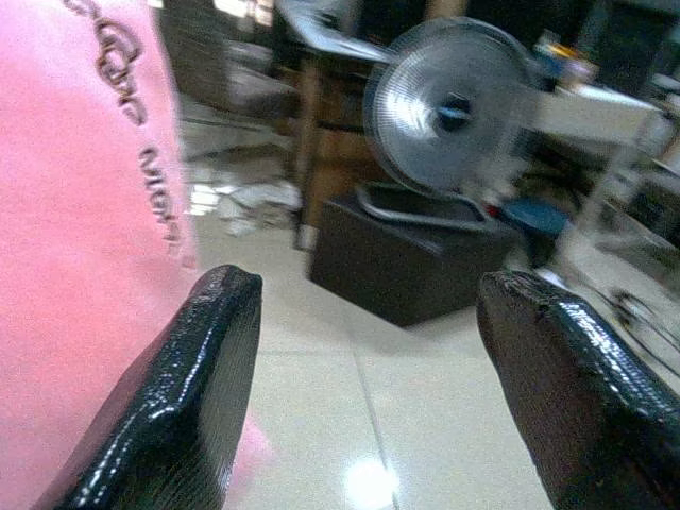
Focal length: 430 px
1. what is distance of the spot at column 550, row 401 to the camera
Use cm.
About 7.1 centimeters.
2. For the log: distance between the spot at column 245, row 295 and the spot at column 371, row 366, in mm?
About 1055 millimeters.
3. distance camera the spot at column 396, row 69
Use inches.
About 41.7 inches.
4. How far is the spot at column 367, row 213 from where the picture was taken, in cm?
About 115.3 centimeters.
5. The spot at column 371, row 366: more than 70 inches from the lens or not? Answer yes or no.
No.
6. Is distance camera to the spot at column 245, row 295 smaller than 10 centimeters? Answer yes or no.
Yes.
